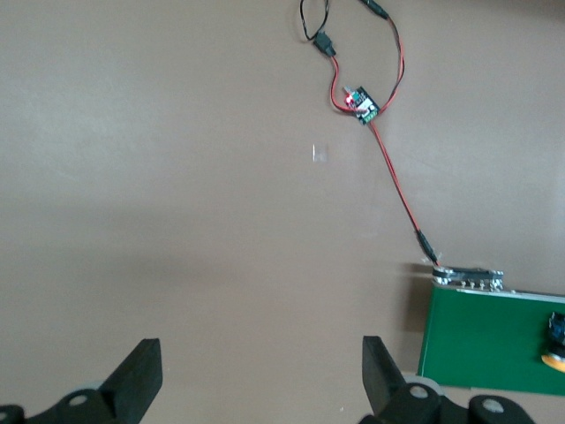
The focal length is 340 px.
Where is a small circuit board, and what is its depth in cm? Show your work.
Position in the image: (357, 99)
Edge pixels: (347, 86), (372, 118)
Apparent span = √((372 − 347)² + (118 − 86)²) = 41 px
Real span ≈ 6.3 cm
Depth = focal length × real span ÷ apparent span = 340 × 6.3 ÷ 41 = 52.2 cm
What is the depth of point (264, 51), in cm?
52.0
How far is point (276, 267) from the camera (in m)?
0.559
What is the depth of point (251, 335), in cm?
57.1
